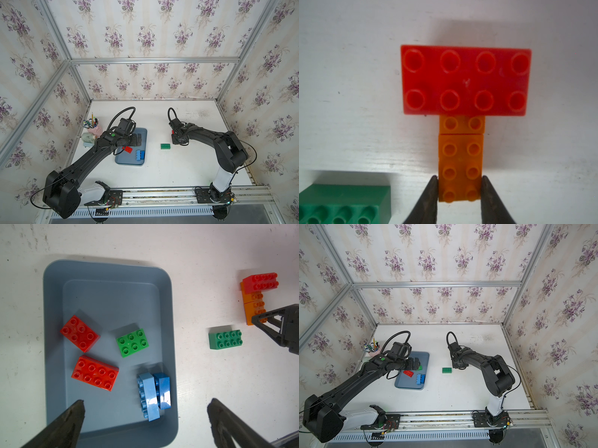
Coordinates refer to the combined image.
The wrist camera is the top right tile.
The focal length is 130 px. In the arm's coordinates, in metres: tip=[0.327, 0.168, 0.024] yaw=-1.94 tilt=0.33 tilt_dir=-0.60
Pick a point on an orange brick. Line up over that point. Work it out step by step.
Orange brick: at (460, 155)
Where the gripper would land: (457, 182)
Error right in the image ≈ 0.001 m
Error up in the image ≈ 0.024 m
Image right, in the arm's axes = (cos(yaw), sin(yaw)) = (cos(-1.94), sin(-1.94)) = (-0.361, -0.933)
Image up, in the arm's axes = (-sin(yaw), cos(yaw)) = (0.933, -0.361)
Move = error right · image right + error up · image up = 0.001 · (-0.361, -0.933) + 0.024 · (0.933, -0.361) = (0.022, -0.010) m
New position = tip + move = (0.327, 0.168) + (0.022, -0.010) = (0.349, 0.158) m
Length of the move = √(0.022² + (-0.010)²) = 0.024 m
Lined up to begin with (within 0.02 m)? 0.024 ≥ 0.02, so no
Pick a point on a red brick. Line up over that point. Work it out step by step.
Red brick: at (466, 80)
Where the gripper would land: (457, 182)
Error right in the image ≈ 0.002 m
Error up in the image ≈ 0.068 m
Image right, in the arm's axes = (cos(yaw), sin(yaw)) = (cos(-1.94), sin(-1.94)) = (-0.361, -0.933)
Image up, in the arm's axes = (-sin(yaw), cos(yaw)) = (0.933, -0.361)
Move = error right · image right + error up · image up = 0.002 · (-0.361, -0.933) + 0.068 · (0.933, -0.361) = (0.063, -0.026) m
New position = tip + move = (0.327, 0.168) + (0.063, -0.026) = (0.390, 0.142) m
Length of the move = √(0.063² + (-0.026)²) = 0.068 m
Lined up to begin with (within 0.02 m)? 0.068 ≥ 0.02, so no
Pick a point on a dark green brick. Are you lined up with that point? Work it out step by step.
Dark green brick: at (338, 200)
Where the gripper would land: (457, 182)
Error right in the image ≈ -0.088 m
Error up in the image ≈ -0.011 m
Image right, in the arm's axes = (cos(yaw), sin(yaw)) = (cos(-1.94), sin(-1.94)) = (-0.361, -0.933)
Image up, in the arm's axes = (-sin(yaw), cos(yaw)) = (0.933, -0.361)
Move = error right · image right + error up · image up = -0.088 · (-0.361, -0.933) + (-0.011) · (0.933, -0.361) = (0.022, 0.086) m
New position = tip + move = (0.327, 0.168) + (0.022, 0.086) = (0.349, 0.254) m
Length of the move = √(0.022² + 0.086²) = 0.089 m
Lined up (within 0.02 m)? 0.089 ≥ 0.02, so no
